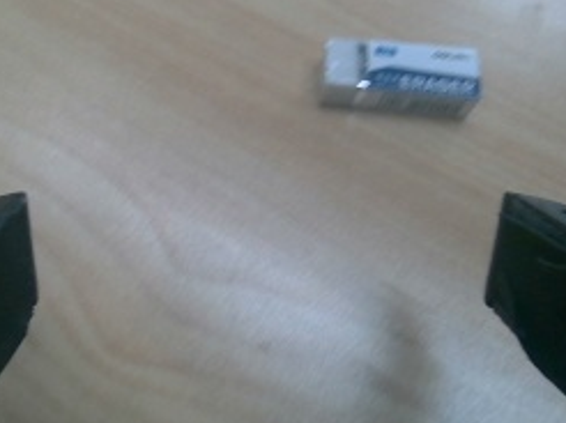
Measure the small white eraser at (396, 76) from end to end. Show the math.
Physical span ≈ 4.3 cm
Edge pixels: (322, 71), (478, 83)
Apparent span = sqrt((478 - 322)^2 + (83 - 71)^2) = 156 px
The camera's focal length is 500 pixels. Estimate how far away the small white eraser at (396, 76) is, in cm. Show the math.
Distance from the camera = focal length * physical span / apparent span = 500 * 4.3 / 156 = 13.8 cm
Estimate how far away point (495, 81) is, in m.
0.152
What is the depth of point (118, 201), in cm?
13.7
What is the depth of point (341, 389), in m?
0.114
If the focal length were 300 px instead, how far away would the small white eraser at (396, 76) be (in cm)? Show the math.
Distance from the camera = focal length * physical span / apparent span = 300 * 4.3 / 156 = 8.3 cm
